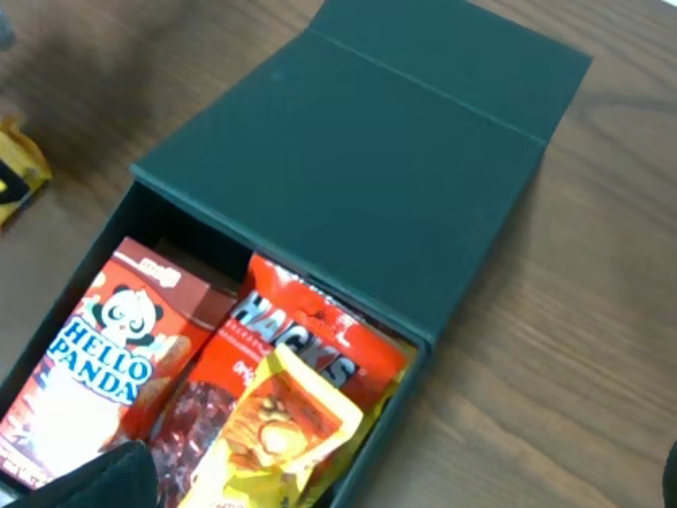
| the red pack at column 146, row 316 depth value | 28.5 centimeters |
| the yellow-orange packet at column 294, row 419 left-right offset relative to the gripper | left 5.5 centimeters |
| the yellow-orange packet at column 294, row 419 forward distance from tips along the gripper's axis | 14.0 centimeters |
